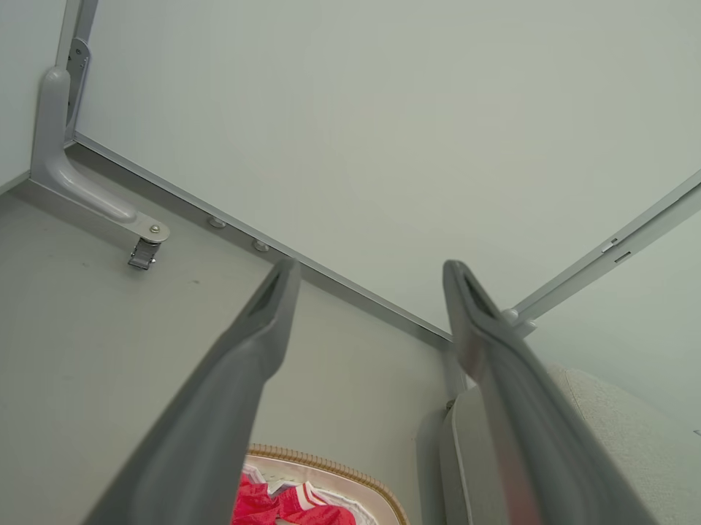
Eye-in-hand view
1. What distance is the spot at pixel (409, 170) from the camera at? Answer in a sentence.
The spot at pixel (409, 170) is at a depth of 65.6 cm.
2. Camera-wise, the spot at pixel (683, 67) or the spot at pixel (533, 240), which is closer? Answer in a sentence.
Weighing the spot at pixel (683, 67) against the spot at pixel (533, 240) for camera distance, the nearer is the spot at pixel (683, 67).
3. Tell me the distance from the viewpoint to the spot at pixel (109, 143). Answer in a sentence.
The camera sees the spot at pixel (109, 143) at a depth of 65.8 cm.
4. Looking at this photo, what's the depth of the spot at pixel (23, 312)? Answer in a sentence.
In this image, the depth of the spot at pixel (23, 312) is roughly 48.9 cm.
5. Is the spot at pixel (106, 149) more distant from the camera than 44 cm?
Yes
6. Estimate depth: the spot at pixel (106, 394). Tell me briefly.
The spot at pixel (106, 394) sits 48.0 cm from the camera.
